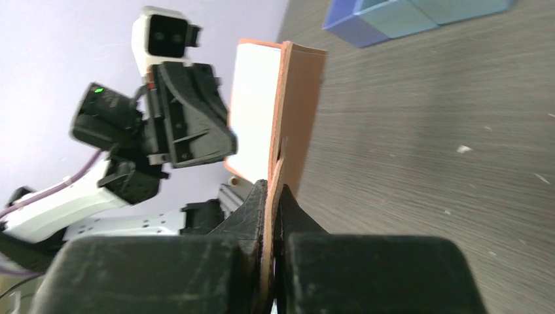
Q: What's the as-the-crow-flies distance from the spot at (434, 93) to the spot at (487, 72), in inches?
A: 2.0
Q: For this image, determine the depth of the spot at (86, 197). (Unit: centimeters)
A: 36.9
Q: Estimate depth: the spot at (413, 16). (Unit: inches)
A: 12.6
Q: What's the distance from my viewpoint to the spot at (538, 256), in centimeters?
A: 20.4
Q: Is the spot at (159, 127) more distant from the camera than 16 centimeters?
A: Yes.
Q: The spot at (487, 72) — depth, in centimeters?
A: 26.5
